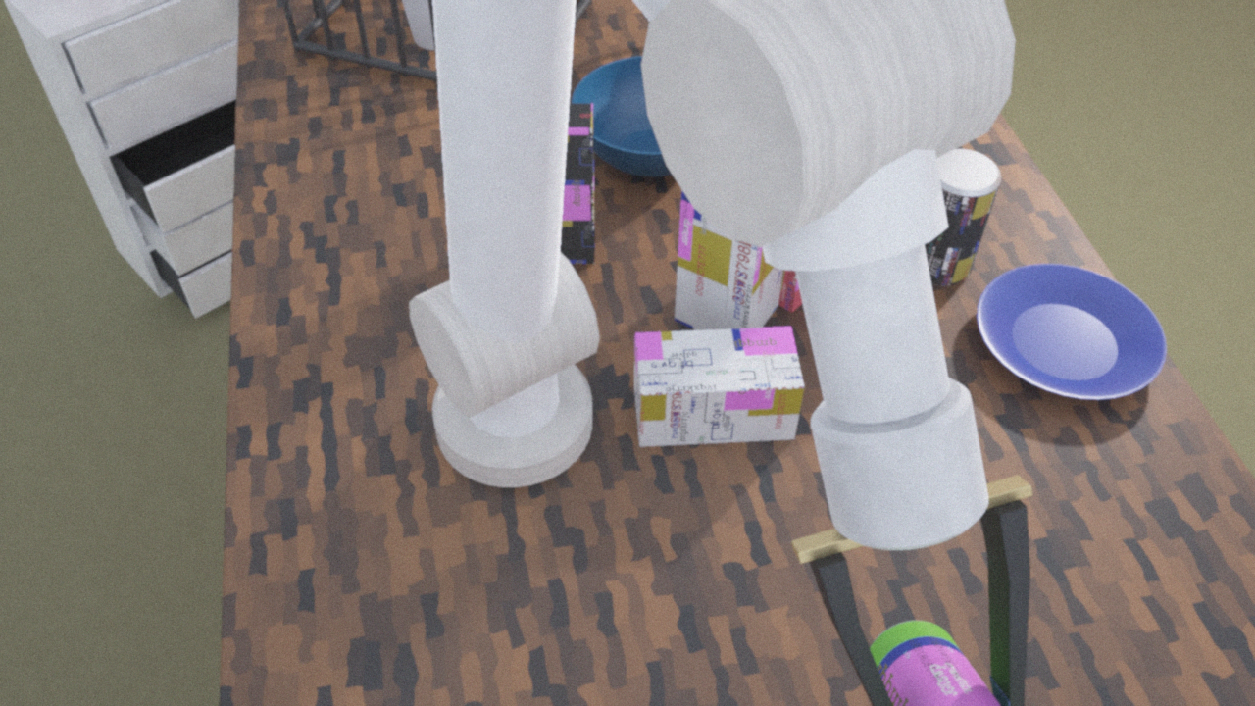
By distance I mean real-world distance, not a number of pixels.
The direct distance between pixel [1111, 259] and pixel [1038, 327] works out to 1.408 m.
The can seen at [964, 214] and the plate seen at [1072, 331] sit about 0.156 m from each other.
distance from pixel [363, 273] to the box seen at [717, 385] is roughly 0.394 m
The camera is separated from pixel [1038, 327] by 1.065 m.
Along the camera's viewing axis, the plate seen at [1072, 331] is 1.061 m out.
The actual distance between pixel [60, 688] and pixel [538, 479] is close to 1.153 m.
